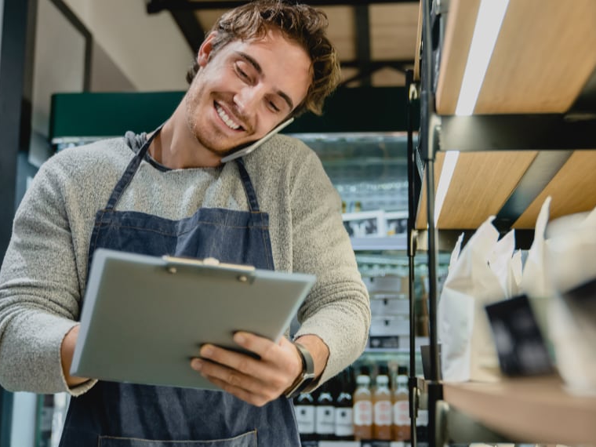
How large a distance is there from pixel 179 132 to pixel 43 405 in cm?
193

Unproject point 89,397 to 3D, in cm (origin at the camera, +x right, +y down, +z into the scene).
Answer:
(-44, 37, 141)

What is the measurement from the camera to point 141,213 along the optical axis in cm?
153

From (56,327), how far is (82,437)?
0.28 m

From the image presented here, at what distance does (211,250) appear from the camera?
4.86 feet

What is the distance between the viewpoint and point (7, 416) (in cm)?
273

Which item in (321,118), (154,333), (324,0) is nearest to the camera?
(154,333)

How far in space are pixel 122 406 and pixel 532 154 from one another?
97 cm

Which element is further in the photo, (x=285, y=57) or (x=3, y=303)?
(x=285, y=57)

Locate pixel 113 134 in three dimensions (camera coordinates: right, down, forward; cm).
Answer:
(-80, -39, 286)

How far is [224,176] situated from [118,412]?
0.59 metres

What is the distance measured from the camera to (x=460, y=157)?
119cm

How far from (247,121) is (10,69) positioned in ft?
5.76

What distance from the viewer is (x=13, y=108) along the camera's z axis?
287cm

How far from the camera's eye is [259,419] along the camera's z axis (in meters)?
1.44

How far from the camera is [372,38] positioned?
5.94 metres

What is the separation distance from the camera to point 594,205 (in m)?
1.45

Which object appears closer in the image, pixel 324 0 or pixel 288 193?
pixel 288 193

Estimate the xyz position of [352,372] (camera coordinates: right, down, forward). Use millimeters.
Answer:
(285, 781, 3403)

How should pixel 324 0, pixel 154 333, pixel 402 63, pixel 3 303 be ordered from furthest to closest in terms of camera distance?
pixel 402 63 > pixel 324 0 > pixel 3 303 > pixel 154 333

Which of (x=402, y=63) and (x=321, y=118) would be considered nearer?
(x=321, y=118)

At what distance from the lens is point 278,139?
5.67 feet

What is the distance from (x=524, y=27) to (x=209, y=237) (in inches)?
35.4
